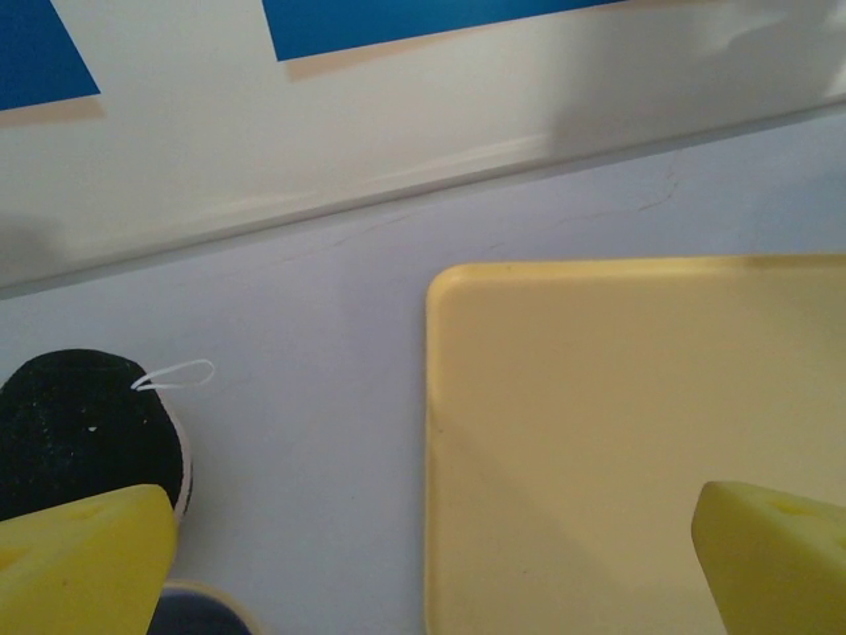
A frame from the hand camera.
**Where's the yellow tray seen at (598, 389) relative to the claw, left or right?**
right

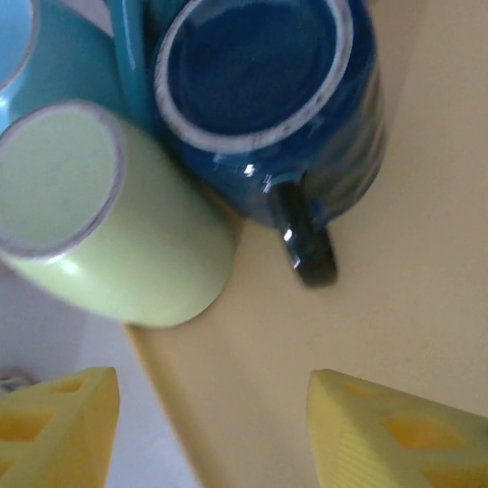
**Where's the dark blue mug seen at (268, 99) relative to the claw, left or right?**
right

